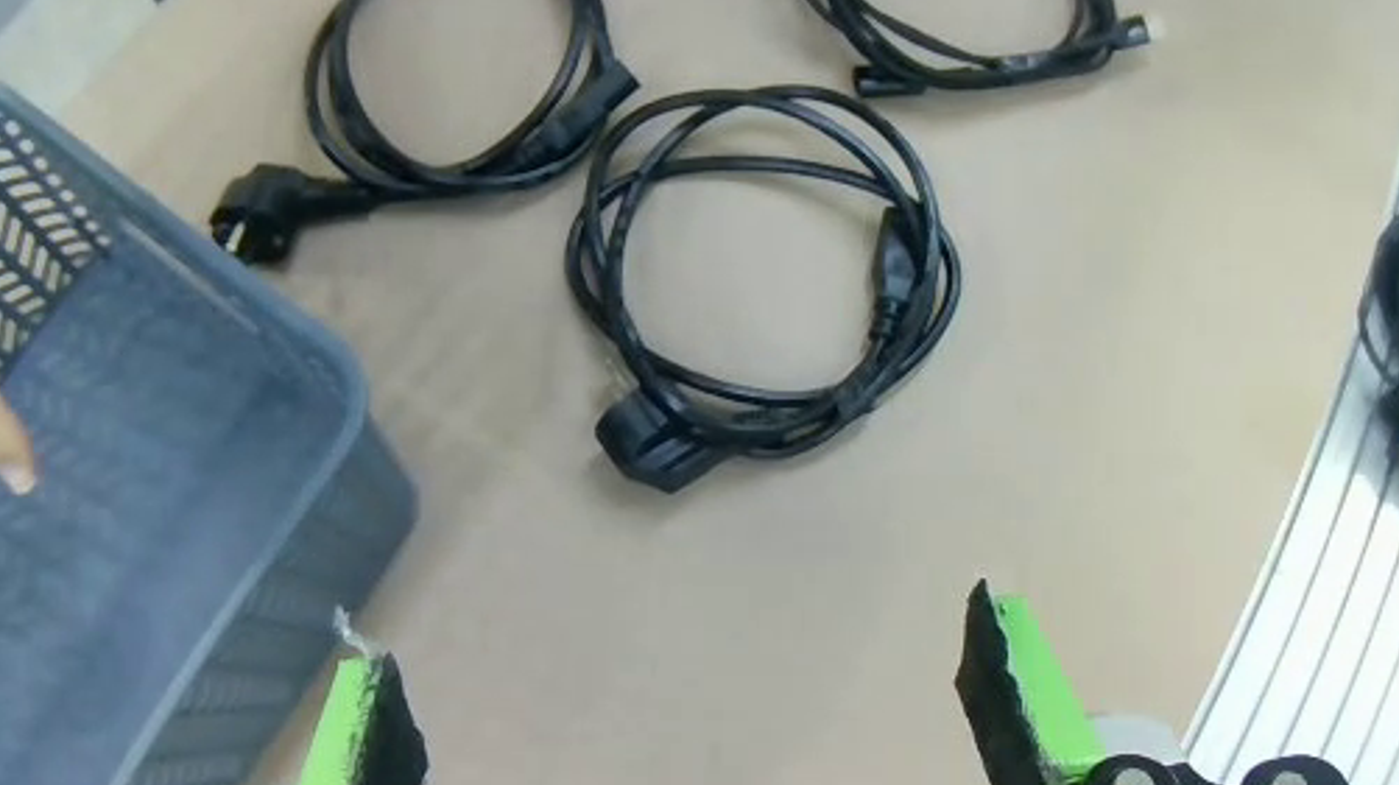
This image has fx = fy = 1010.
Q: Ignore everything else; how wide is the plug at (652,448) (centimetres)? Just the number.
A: 2.8
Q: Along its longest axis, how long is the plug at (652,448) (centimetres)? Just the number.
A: 4.2
